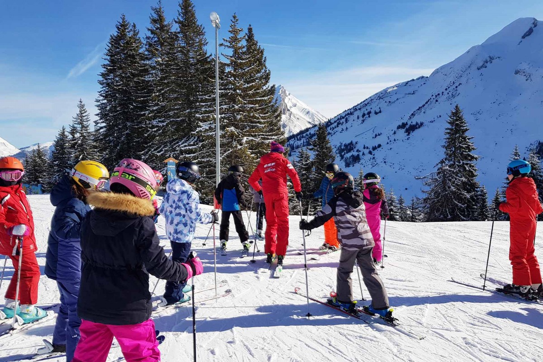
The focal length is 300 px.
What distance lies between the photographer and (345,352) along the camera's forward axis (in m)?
3.18

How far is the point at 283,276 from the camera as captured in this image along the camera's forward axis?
5637 mm

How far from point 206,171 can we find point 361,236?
19.7m

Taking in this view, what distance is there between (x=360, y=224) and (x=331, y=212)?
1.40 feet

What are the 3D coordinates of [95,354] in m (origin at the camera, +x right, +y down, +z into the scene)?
(-1.27, 1.25, 2.14)

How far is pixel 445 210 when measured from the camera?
2994 cm

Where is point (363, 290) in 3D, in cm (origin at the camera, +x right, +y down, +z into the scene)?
(161, 191, 519)

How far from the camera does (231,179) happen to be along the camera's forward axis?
6949 mm

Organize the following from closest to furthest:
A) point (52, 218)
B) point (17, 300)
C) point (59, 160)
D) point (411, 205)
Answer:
point (52, 218)
point (17, 300)
point (59, 160)
point (411, 205)

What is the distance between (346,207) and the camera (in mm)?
4082

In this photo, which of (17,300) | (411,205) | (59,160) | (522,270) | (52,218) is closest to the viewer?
(52,218)

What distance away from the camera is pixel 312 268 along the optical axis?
6.21 meters

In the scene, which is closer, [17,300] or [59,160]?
[17,300]

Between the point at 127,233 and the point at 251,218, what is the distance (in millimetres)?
11822

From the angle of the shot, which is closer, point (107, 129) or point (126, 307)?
point (126, 307)

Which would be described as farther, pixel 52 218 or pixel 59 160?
pixel 59 160

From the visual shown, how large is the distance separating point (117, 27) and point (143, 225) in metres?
36.1

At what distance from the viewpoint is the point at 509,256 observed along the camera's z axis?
4875 millimetres

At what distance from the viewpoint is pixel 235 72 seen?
22656 mm

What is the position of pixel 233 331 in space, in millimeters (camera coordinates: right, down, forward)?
(-458, 1823, 3607)

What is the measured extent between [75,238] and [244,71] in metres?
21.7

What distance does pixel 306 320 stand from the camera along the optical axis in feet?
12.9

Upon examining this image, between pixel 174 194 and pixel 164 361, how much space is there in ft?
6.71
